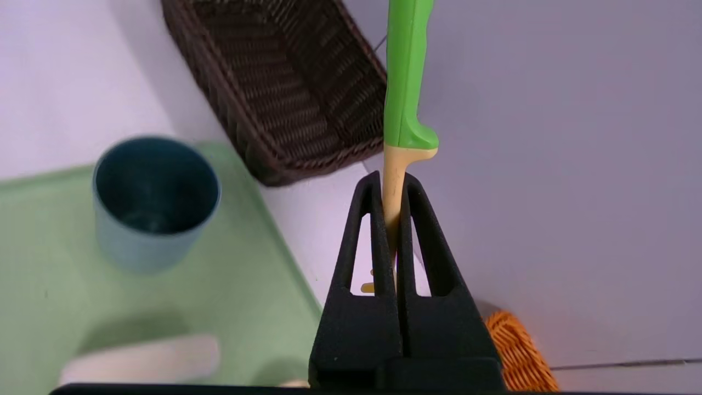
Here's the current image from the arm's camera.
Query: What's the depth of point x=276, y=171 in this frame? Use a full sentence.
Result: The z-distance from the camera to point x=276, y=171 is 28.9 centimetres.
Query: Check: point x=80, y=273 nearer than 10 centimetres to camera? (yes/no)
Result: no
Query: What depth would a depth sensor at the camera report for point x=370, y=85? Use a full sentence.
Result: Measured from the camera, point x=370, y=85 is 41.3 centimetres away.
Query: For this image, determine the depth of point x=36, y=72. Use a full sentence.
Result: Judging by eye, point x=36, y=72 is 30.9 centimetres from the camera.
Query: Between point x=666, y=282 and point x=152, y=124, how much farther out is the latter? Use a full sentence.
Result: How much farther point x=152, y=124 is than point x=666, y=282 from the camera: 6.1 centimetres.
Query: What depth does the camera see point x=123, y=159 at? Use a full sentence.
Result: Measured from the camera, point x=123, y=159 is 22.6 centimetres away.
